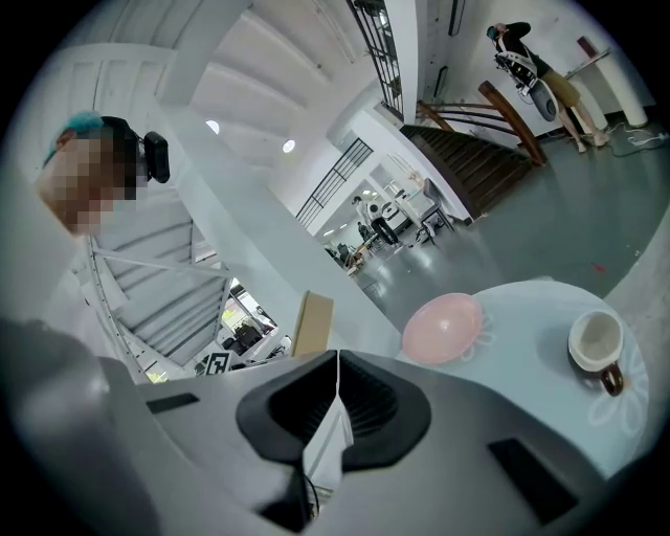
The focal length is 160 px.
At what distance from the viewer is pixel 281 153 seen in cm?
493.7

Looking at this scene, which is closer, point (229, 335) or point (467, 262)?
point (467, 262)

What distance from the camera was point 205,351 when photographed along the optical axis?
4.847 ft

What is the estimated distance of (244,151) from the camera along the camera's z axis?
3.895 m

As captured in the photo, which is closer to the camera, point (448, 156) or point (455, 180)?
point (455, 180)

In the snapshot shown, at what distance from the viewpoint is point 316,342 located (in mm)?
193

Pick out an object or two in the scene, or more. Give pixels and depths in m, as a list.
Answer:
- container (311, 324): 0.201 m

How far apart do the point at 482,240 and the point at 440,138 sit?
2.404 m

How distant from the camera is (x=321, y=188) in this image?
5.835m

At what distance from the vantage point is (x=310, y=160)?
5511 mm

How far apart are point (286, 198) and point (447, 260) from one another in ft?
21.029

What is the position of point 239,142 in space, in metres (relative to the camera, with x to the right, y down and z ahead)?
(-2.899, -3.769, 3.519)

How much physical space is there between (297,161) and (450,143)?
5490 millimetres

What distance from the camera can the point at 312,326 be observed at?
200mm

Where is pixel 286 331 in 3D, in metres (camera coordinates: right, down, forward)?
(-0.182, 0.225, 0.538)

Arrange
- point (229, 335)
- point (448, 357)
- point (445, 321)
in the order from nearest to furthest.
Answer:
point (448, 357), point (445, 321), point (229, 335)

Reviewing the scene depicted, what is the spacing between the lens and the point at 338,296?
52.8 cm

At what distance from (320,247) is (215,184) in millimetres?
446
